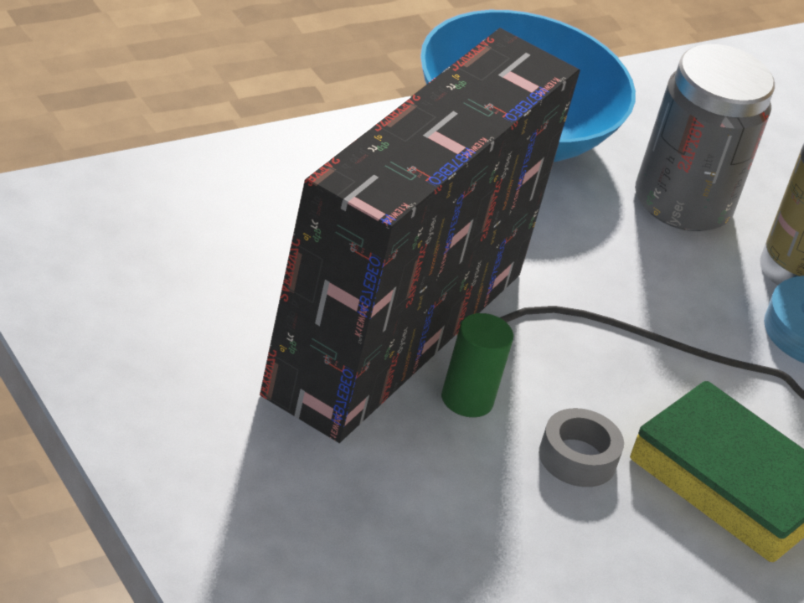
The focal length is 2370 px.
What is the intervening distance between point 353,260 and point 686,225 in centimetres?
37.1

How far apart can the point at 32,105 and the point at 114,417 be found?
175.5cm

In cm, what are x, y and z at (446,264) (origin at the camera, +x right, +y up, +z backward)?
(2.7, 2.2, -141.9)

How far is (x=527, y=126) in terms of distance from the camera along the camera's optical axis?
1.422m

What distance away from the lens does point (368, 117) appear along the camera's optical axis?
5.466 feet

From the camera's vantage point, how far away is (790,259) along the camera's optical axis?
1594 millimetres

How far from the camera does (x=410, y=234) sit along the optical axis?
52.60 inches

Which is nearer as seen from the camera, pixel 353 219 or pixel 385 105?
pixel 353 219

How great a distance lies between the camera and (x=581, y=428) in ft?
4.754

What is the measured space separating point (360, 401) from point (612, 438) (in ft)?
0.513

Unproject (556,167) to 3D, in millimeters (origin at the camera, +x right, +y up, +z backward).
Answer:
(109, 94, -1664)

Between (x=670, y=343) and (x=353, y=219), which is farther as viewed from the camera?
(x=670, y=343)

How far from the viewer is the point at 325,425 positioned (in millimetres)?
1411

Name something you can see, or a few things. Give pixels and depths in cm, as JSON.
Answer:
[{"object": "jar", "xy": [705, 137], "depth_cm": 158.0}, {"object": "sponge", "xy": [729, 467], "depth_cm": 142.2}]

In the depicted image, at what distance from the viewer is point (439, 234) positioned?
1.379 metres

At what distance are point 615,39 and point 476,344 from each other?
2115 mm

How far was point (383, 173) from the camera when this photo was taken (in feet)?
4.393

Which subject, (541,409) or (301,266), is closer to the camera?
(301,266)
